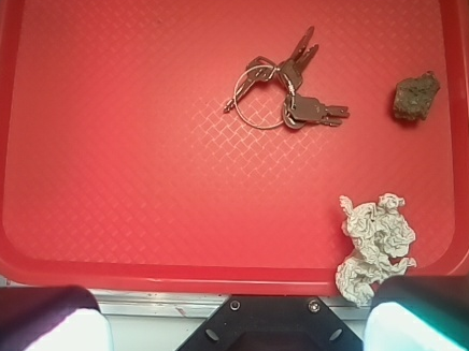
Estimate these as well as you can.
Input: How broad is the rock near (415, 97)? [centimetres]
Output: 3.0 cm
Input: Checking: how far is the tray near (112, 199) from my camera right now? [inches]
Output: 11.4 in
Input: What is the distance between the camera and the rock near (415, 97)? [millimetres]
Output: 272 mm
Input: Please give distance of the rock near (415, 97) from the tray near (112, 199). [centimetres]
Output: 25.6 cm
